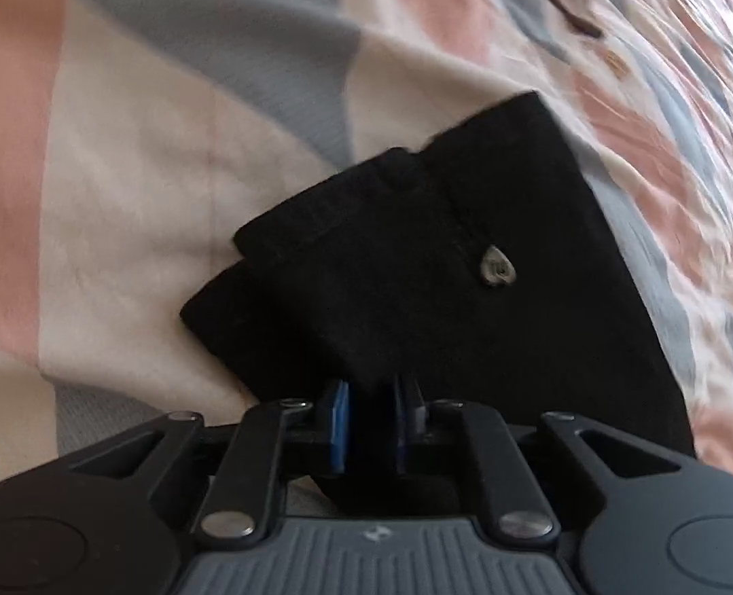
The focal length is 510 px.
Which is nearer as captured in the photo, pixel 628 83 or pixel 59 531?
pixel 59 531

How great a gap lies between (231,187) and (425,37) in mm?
123

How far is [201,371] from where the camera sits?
143 mm

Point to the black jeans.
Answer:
[441,286]

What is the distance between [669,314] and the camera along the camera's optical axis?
11.13 inches

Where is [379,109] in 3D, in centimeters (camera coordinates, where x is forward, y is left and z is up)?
(19.6, -0.5, 7.6)

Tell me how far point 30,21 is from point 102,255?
0.292ft

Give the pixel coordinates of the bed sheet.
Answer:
(46, 95)

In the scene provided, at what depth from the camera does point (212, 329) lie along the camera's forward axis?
144 millimetres

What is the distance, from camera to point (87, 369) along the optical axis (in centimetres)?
12.6

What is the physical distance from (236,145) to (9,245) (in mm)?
84

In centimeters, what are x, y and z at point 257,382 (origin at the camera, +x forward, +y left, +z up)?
(14.6, 3.2, -2.5)

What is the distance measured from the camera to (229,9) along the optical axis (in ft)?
0.534

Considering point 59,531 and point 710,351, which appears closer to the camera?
point 59,531

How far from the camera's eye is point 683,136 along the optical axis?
404 millimetres

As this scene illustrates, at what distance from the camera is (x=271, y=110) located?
0.173 metres

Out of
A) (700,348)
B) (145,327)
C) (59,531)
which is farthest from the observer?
(700,348)

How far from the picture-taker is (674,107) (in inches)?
16.33

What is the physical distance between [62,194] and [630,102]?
41.0 cm
